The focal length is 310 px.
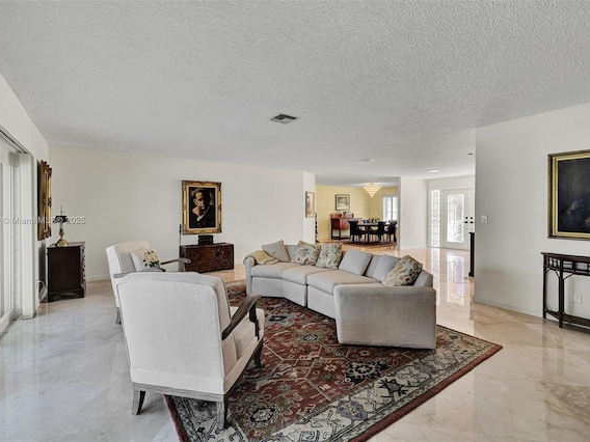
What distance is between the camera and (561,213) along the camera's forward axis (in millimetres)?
3757

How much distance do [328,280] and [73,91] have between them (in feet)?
11.1

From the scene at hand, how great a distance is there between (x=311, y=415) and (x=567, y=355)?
254cm

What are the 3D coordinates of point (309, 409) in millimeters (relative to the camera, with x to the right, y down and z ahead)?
(89, 1237, 2054)

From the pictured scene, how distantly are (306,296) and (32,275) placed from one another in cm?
348

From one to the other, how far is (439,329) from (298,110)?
2.94 m

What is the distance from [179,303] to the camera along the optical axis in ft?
5.84

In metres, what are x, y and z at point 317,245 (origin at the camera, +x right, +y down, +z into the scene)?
(0.35, 0.39, 5.03)

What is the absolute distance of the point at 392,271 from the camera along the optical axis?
3.30m

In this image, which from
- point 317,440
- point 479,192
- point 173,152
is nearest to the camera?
point 317,440

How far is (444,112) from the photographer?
12.4 feet

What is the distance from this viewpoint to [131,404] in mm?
2092

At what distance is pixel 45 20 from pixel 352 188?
13551 mm

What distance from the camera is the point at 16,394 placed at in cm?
215

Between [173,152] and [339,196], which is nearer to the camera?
[173,152]

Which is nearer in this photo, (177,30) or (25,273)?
(177,30)

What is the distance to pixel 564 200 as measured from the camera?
3.73 m

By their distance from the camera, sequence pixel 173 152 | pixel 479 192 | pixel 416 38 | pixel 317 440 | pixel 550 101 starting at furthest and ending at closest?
pixel 173 152 > pixel 479 192 > pixel 550 101 > pixel 416 38 > pixel 317 440

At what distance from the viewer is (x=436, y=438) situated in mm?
1827

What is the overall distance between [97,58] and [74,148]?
4.00 meters

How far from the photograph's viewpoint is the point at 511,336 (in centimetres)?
334

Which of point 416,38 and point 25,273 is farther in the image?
point 25,273

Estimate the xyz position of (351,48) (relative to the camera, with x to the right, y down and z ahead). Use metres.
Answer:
(0.40, -1.25, 2.26)
